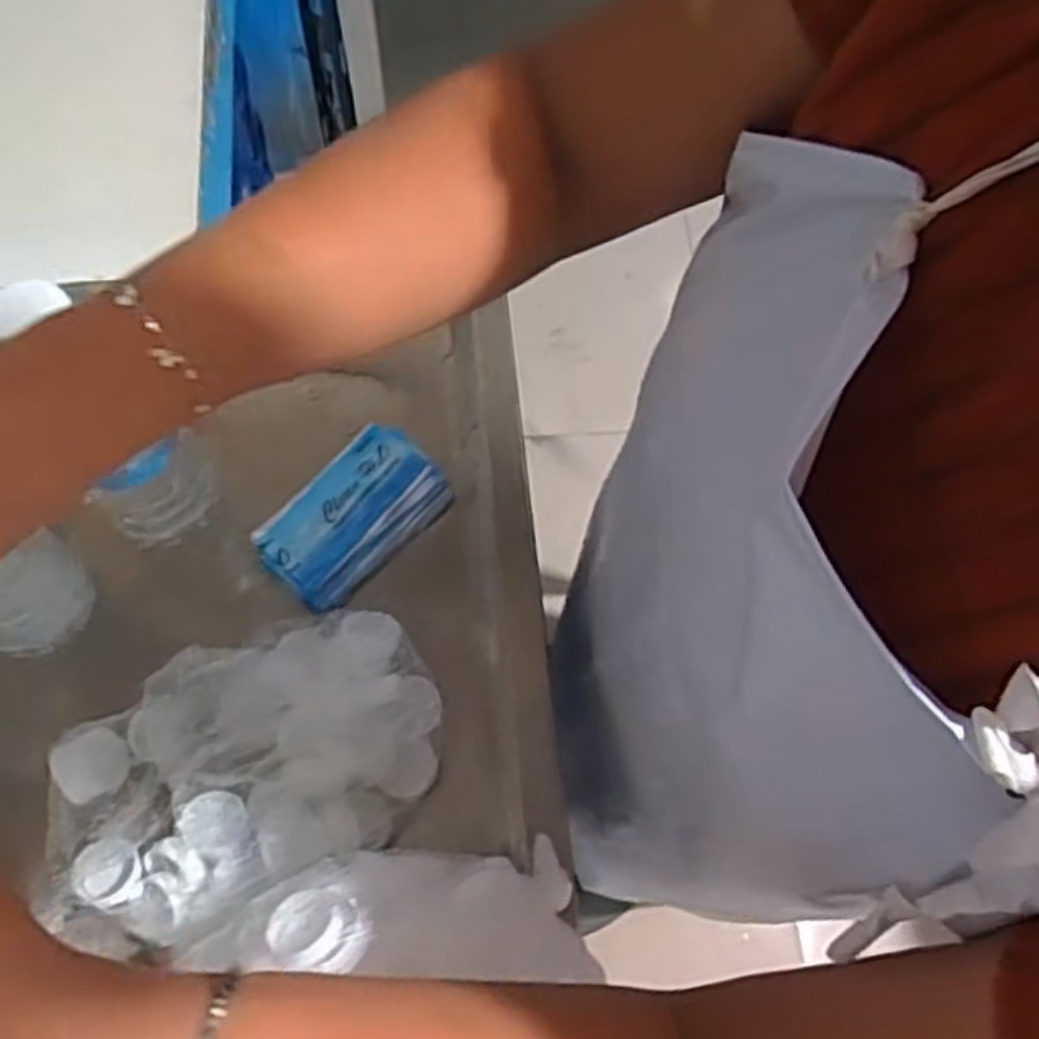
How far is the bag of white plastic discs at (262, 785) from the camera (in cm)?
48.3
